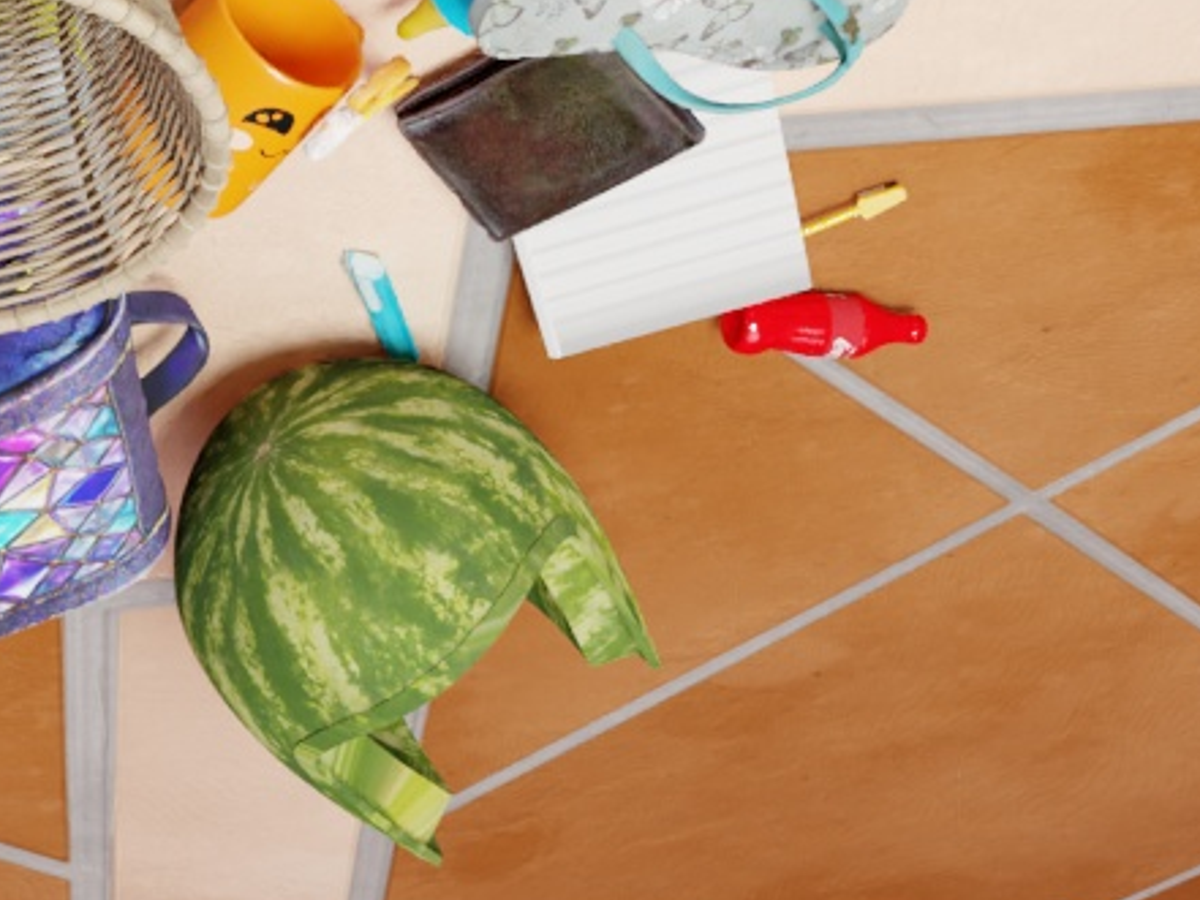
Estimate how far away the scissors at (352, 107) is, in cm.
113.5
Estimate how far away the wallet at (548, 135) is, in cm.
119.1
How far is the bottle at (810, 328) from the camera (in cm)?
138.1
